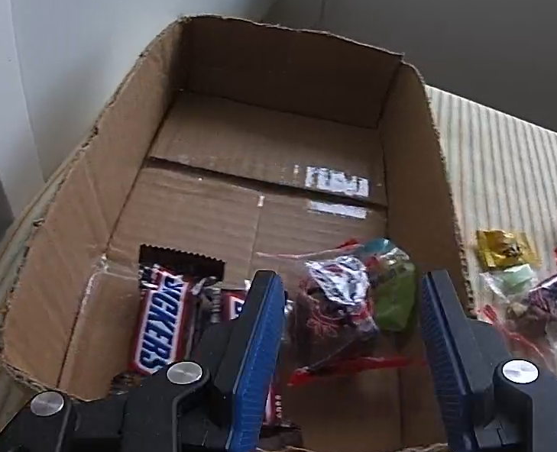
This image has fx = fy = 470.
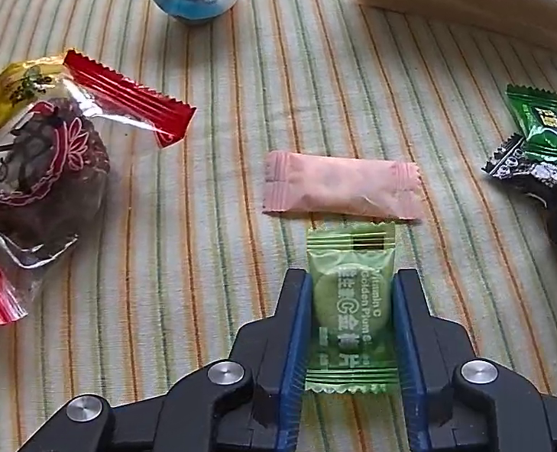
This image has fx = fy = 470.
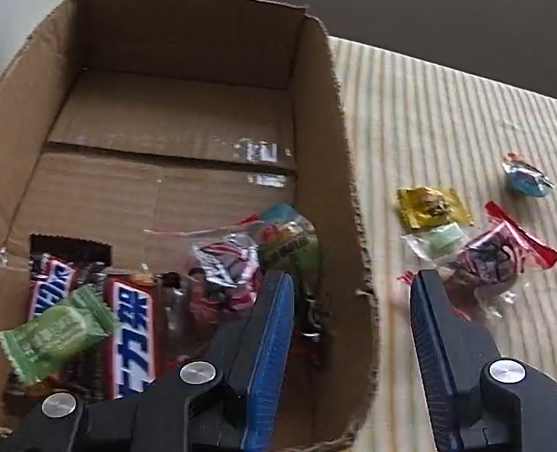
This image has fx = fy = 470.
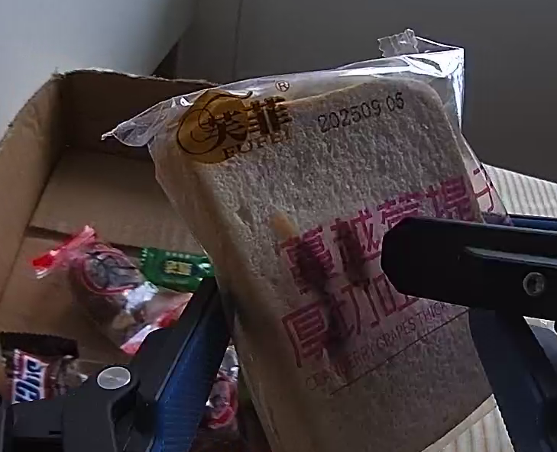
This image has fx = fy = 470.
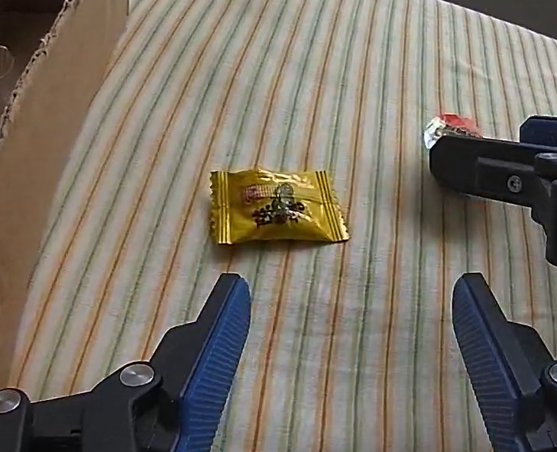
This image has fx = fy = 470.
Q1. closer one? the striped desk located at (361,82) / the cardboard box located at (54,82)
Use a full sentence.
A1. Of the striped desk located at (361,82) and the cardboard box located at (54,82), the one in front from the camera's view is the cardboard box.

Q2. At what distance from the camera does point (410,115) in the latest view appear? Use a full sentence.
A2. Point (410,115) in the latest view appears at a camera distance of 19.7 cm.

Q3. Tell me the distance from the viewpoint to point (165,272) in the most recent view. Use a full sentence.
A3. The camera depth at point (165,272) in the most recent view is 14.9 cm.

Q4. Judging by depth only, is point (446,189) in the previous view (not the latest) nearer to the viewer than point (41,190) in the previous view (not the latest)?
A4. yep

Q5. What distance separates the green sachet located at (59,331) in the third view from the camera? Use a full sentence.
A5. The range from the camera to the green sachet located at (59,331) in the third view is 16.2 cm.

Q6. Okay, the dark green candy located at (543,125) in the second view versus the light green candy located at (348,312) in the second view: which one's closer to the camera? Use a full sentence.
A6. Between the dark green candy located at (543,125) in the second view and the light green candy located at (348,312) in the second view, the one closer to the camera is the light green candy.

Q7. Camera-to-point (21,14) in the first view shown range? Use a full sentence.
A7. The depth of point (21,14) in the first view shown is 19.2 cm.

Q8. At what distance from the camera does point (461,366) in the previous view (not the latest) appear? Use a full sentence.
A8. Measured from the camera, point (461,366) in the previous view (not the latest) is 11.3 cm away.

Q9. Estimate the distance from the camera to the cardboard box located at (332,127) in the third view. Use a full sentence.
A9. The cardboard box located at (332,127) in the third view appears at a camera distance of 22.0 cm.

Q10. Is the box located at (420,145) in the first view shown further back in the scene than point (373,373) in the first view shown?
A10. yep

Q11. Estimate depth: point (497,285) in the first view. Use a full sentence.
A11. The distance between the lens and point (497,285) in the first view is 25.3 cm.

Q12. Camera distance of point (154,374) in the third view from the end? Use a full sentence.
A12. The depth of point (154,374) in the third view from the end is 16.4 cm.

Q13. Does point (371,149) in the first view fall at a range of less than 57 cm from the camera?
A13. yep

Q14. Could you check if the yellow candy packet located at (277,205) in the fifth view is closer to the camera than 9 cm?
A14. nope

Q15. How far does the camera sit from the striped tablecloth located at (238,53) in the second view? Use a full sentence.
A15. The distance from the camera to the striped tablecloth located at (238,53) in the second view is 17.3 cm.

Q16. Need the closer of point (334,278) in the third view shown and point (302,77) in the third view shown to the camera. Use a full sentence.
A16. Between point (334,278) in the third view shown and point (302,77) in the third view shown, the one more in the foreground is point (334,278) in the third view shown.

